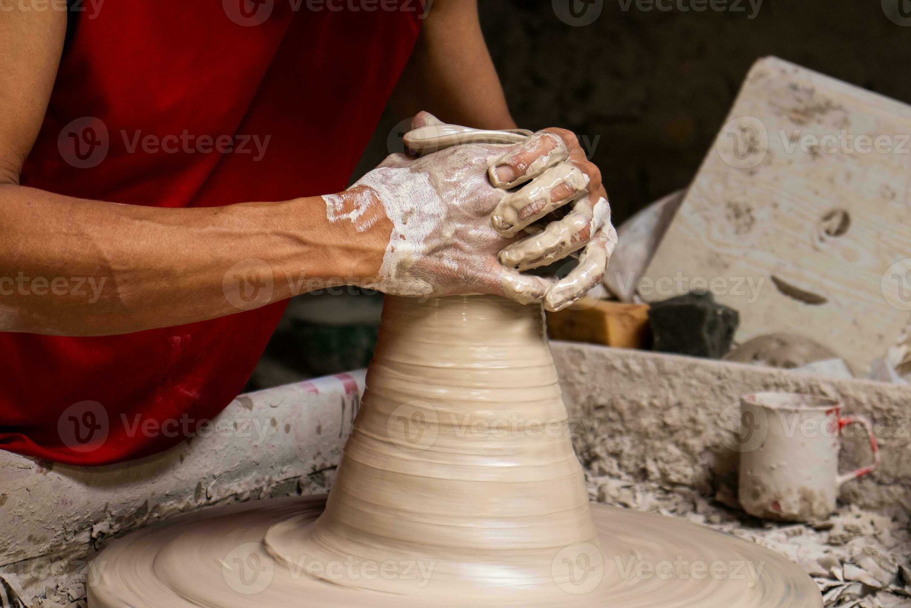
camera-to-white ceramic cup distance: 35.8 in
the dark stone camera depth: 40.6 in
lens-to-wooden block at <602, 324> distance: 41.4 in
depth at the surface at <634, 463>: 39.3 in
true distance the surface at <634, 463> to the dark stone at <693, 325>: 4.8 in
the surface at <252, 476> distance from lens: 34.7 in
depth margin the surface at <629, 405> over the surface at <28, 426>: 9.6 in
